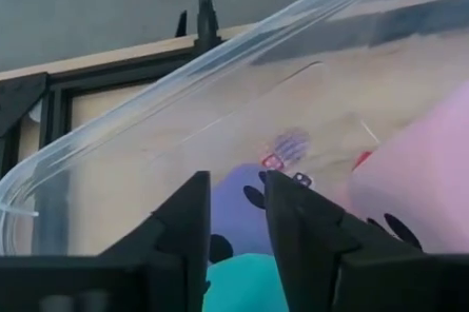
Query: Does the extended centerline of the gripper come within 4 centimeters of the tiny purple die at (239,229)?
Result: No
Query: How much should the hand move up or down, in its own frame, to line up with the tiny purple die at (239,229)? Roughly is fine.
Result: 5 centimeters down
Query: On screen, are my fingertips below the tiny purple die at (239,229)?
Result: No
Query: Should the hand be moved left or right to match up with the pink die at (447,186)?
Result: Right
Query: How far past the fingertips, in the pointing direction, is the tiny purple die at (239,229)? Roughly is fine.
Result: 5 centimeters
